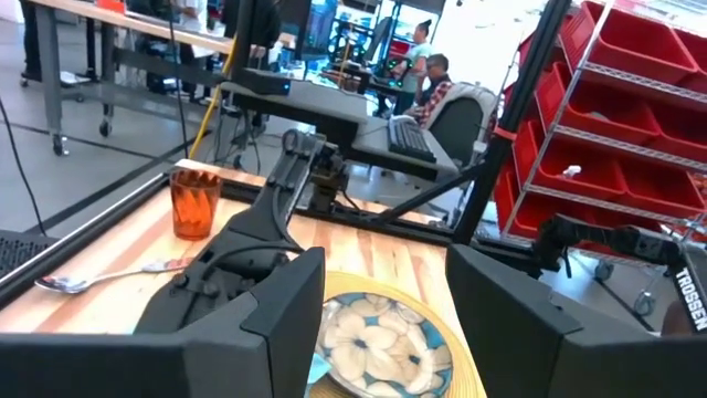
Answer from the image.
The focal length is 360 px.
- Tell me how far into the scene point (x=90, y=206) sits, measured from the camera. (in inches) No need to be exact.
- About 83 in
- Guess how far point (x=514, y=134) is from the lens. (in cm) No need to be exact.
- About 75 cm
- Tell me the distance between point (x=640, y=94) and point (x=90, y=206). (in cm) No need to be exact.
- About 299 cm
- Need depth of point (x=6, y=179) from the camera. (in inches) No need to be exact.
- About 84 in
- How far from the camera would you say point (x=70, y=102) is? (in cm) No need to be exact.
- About 344 cm
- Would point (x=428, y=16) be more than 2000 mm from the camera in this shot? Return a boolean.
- True
